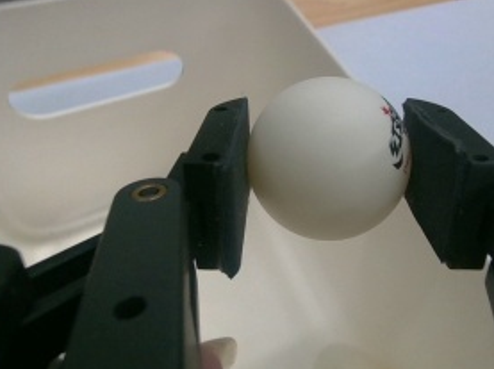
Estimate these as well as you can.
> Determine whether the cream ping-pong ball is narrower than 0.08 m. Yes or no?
yes
